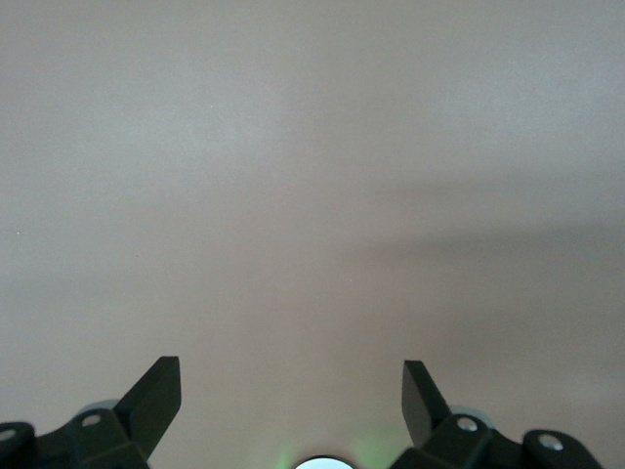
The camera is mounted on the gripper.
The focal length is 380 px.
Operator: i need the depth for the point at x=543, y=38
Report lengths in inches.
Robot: 21.3 inches.
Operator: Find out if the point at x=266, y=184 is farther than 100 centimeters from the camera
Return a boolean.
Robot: False
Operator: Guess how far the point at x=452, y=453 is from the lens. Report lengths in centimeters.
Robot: 9.2 centimeters.
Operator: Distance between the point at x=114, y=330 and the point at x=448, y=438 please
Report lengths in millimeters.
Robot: 675 millimeters.
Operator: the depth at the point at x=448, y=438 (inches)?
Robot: 3.9 inches.
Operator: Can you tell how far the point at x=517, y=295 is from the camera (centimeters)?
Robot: 62.3 centimeters.
